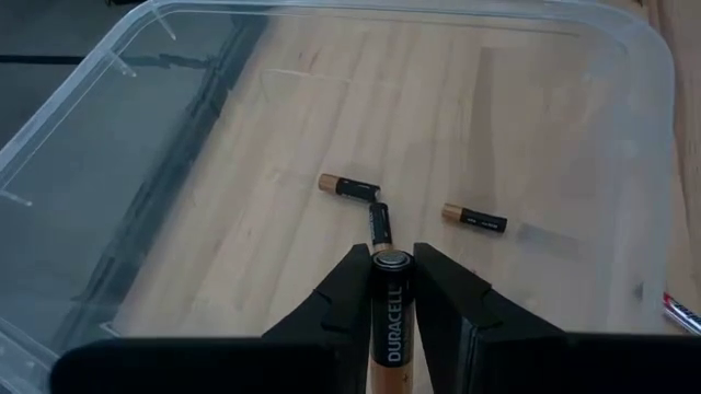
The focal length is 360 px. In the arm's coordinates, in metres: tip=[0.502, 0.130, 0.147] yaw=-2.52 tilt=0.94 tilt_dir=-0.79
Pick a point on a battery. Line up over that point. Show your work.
Battery: at (391, 312)
Where the gripper would land: (385, 261)
Error right in the image ≈ 0.001 m
Error up in the image ≈ -0.017 m
Image right, in the arm's axes = (cos(yaw), sin(yaw)) = (cos(-2.52), sin(-2.52)) = (-0.813, -0.582)
Image up, in the arm's axes = (-sin(yaw), cos(yaw)) = (0.582, -0.813)
Move = error right * image right + error up * image up = 0.001 * (-0.813, -0.582) + (-0.017) * (0.582, -0.813) = (-0.011, 0.013) m
Goal = tip + move = (0.502, 0.130) + (-0.011, 0.013) = (0.491, 0.143) m
Length of the move = sqrt((-0.011)^2 + 0.013^2) = 0.017 m
Lined up before the move (within 0.02 m)? 0.017 < 0.02, so yes
